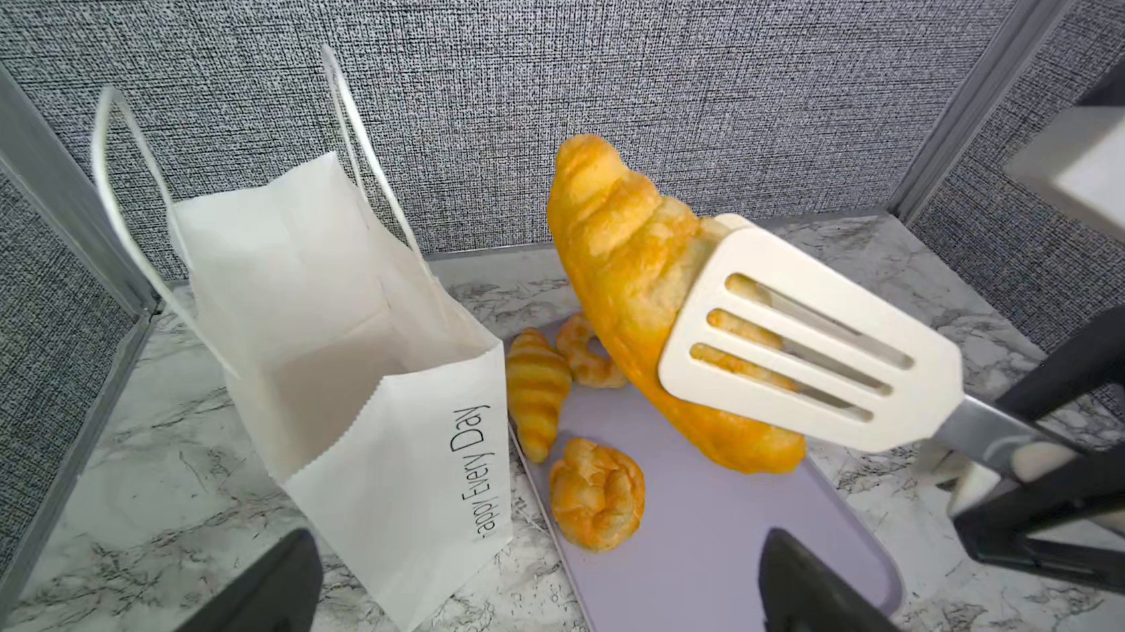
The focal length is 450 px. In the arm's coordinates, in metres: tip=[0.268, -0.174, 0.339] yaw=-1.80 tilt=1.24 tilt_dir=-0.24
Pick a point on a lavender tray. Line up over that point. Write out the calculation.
Lavender tray: at (707, 548)
Going straight down, the gripper lands: below the picture
Gap right in the picture ~ 0.172 m
Gap up in the picture ~ 0.102 m
Picture right, in the arm's axes = (cos(yaw), sin(yaw)) = (cos(-1.80), sin(-1.80)) = (-0.227, -0.974)
Picture up, in the arm's axes = (-sin(yaw), cos(yaw)) = (0.974, -0.227)
Move = gap right * picture right + gap up * picture up = 0.172 * (-0.227, -0.974) + 0.102 * (0.974, -0.227) = (0.060, -0.191) m
New position = tip + move = (0.268, -0.174) + (0.060, -0.191) = (0.328, -0.365) m
Length of the move = sqrt(0.060**2 + (-0.191)**2) = 0.200 m
Lined up before moving (within 0.02 m)? 0.200 >= 0.02, so no
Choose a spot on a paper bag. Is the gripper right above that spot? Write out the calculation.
Paper bag: at (360, 443)
Going straight down, the gripper lands: below the picture
Gap right in the picture ~ -0.075 m
Gap up in the picture ~ 0.072 m
Picture right, in the arm's axes = (cos(yaw), sin(yaw)) = (cos(-1.80), sin(-1.80)) = (-0.227, -0.974)
Picture up, in the arm's axes = (-sin(yaw), cos(yaw)) = (0.974, -0.227)
Move = gap right * picture right + gap up * picture up = -0.075 * (-0.227, -0.974) + 0.072 * (0.974, -0.227) = (0.087, 0.057) m
New position = tip + move = (0.268, -0.174) + (0.087, 0.057) = (0.355, -0.117) m
Length of the move = sqrt(0.087**2 + 0.057**2) = 0.104 m
Lined up (within 0.02 m)? 0.104 >= 0.02, so no
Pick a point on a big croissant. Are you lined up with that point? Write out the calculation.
Big croissant: at (624, 262)
Going straight down, the gripper lands: below the picture
Gap right in the picture ~ 0.031 m
Gap up in the picture ~ 0.081 m
Picture right, in the arm's axes = (cos(yaw), sin(yaw)) = (cos(-1.80), sin(-1.80)) = (-0.227, -0.974)
Picture up, in the arm's axes = (-sin(yaw), cos(yaw)) = (0.974, -0.227)
Move = gap right * picture right + gap up * picture up = 0.031 * (-0.227, -0.974) + 0.081 * (0.974, -0.227) = (0.072, -0.049) m
New position = tip + move = (0.268, -0.174) + (0.072, -0.049) = (0.340, -0.223) m
Length of the move = sqrt(0.072**2 + (-0.049)**2) = 0.087 m
Lined up (within 0.02 m)? 0.087 >= 0.02, so no
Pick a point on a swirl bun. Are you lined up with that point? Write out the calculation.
Swirl bun: at (596, 491)
Going straight down, the gripper lands: below the picture
Gap right in the picture ~ 0.069 m
Gap up in the picture ~ 0.131 m
Picture right, in the arm's axes = (cos(yaw), sin(yaw)) = (cos(-1.80), sin(-1.80)) = (-0.227, -0.974)
Picture up, in the arm's axes = (-sin(yaw), cos(yaw)) = (0.974, -0.227)
Move = gap right * picture right + gap up * picture up = 0.069 * (-0.227, -0.974) + 0.131 * (0.974, -0.227) = (0.112, -0.097) m
New position = tip + move = (0.268, -0.174) + (0.112, -0.097) = (0.380, -0.271) m
Length of the move = sqrt(0.112**2 + (-0.097)**2) = 0.148 m
Lined up (within 0.02 m)? 0.148 >= 0.02, so no
